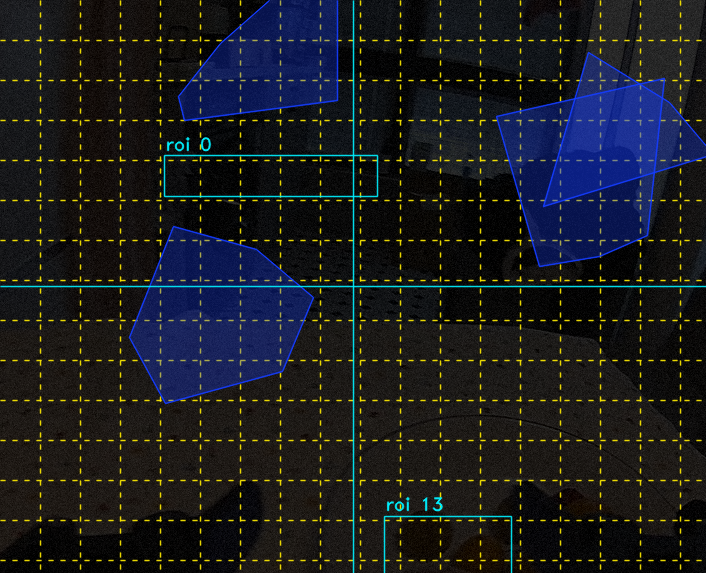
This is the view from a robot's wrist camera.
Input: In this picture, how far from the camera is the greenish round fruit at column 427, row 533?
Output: I'd say 0.8 ft.
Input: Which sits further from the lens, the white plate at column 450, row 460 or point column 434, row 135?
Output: The farther one is point column 434, row 135.
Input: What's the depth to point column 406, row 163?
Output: The camera is 8.8 ft from point column 406, row 163.
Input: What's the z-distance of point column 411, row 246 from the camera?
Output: I'd estimate 8.1 ft.
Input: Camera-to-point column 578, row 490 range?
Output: 0.9 ft or so.
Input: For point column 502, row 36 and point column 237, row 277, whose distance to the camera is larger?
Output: Point column 502, row 36 is more distant.
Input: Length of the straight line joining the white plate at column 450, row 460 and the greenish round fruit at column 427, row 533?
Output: Best guess: 0.2 ft.
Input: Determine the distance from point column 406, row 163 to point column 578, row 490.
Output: They're about 8.3 ft apart.
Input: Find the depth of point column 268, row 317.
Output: Close to 6.4 ft.
